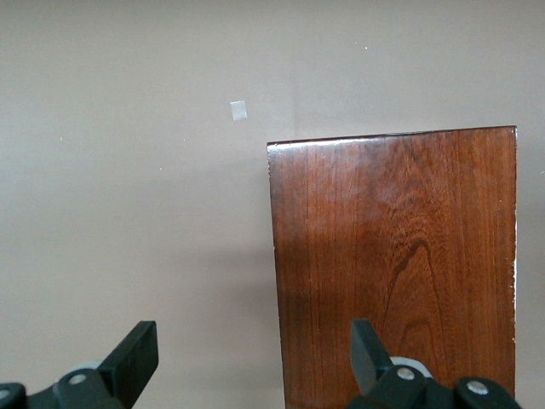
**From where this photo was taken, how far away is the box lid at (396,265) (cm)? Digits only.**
35.1

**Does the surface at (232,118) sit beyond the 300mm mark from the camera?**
yes

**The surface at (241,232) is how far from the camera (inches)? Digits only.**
22.4

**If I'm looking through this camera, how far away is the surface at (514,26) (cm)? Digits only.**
51.3

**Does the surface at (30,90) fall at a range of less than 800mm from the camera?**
yes

